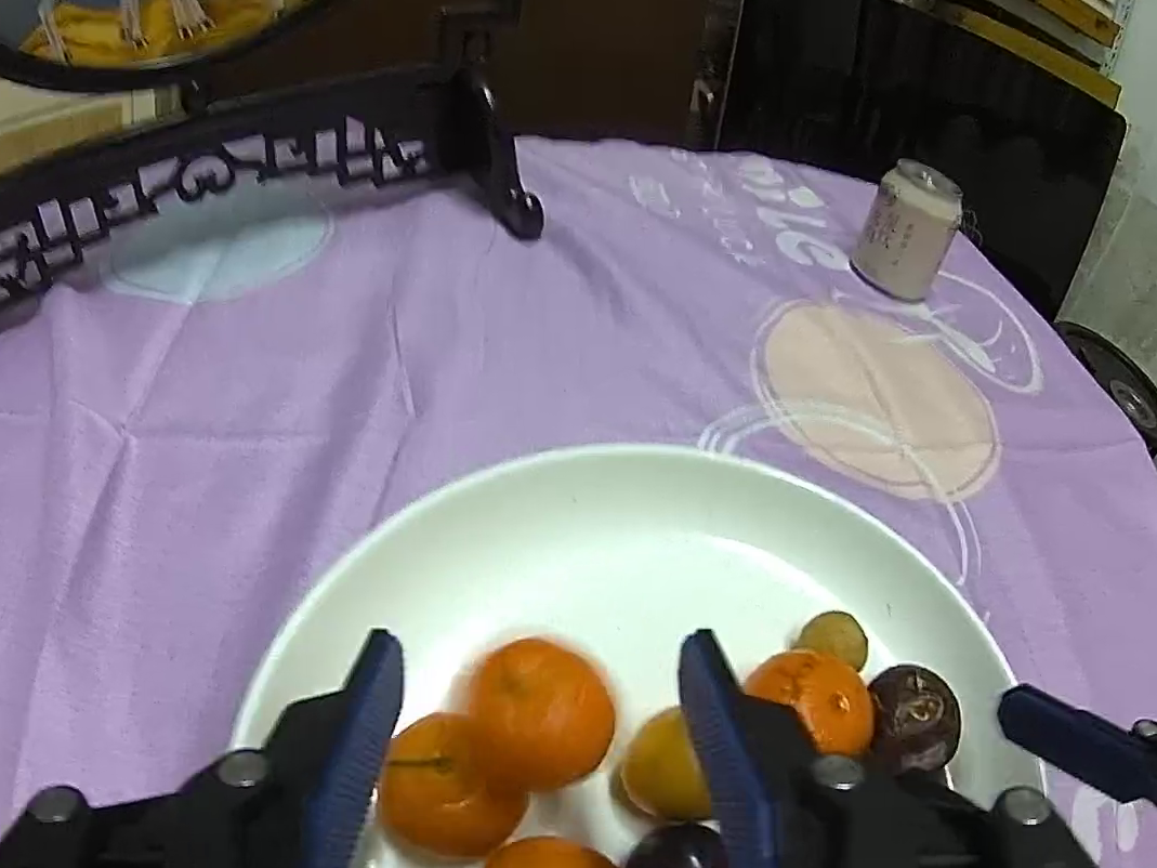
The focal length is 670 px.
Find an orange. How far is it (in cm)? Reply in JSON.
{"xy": [541, 712], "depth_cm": 14.0}
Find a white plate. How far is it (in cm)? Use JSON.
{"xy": [647, 523], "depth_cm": 23.7}
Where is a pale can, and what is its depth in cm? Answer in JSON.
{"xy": [907, 225], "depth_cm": 38.0}
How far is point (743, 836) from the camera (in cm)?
7.6
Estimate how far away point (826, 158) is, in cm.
98.6
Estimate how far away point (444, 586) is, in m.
0.210
